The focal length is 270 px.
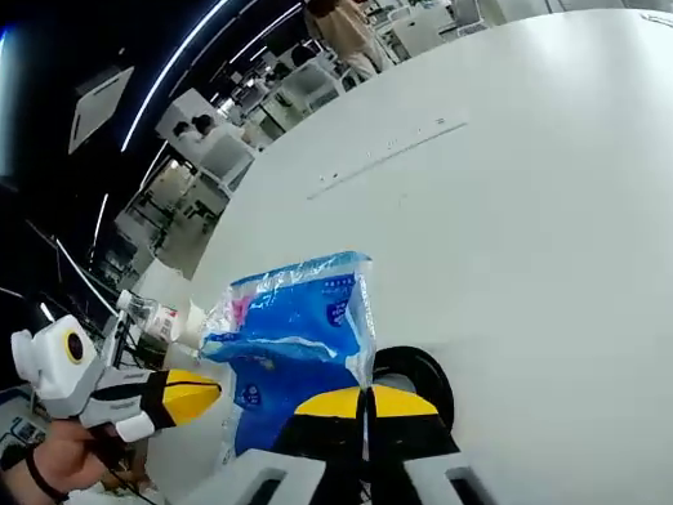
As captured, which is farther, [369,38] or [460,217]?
[369,38]

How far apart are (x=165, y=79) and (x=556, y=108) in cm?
513.5

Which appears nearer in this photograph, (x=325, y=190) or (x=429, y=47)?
(x=325, y=190)

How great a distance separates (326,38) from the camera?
2.00 metres

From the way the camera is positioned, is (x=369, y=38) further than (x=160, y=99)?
No

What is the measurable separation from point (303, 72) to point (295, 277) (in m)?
2.72

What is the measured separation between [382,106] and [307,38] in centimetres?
293.3

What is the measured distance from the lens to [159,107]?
137.97 inches

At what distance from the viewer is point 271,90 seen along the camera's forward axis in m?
3.11

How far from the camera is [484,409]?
0.14 m

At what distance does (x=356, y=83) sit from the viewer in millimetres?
2356

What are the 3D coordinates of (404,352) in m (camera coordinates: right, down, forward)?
(0.050, 0.075, 0.191)

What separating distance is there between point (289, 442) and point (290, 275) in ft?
0.38

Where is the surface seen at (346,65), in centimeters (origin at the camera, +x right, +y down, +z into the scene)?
(5.7, -187.2, 224.8)

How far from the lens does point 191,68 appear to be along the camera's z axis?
328.0 centimetres

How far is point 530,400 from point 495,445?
0.120ft

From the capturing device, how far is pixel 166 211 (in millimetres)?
4327

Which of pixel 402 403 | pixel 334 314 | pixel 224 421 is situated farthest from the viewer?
pixel 224 421

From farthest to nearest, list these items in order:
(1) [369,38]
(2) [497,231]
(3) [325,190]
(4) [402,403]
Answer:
(1) [369,38] → (3) [325,190] → (2) [497,231] → (4) [402,403]

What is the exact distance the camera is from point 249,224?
0.61m

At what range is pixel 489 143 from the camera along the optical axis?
276mm

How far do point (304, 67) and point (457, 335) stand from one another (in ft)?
8.87

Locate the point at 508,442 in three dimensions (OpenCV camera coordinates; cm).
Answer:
(10.5, 11.8, 11.2)
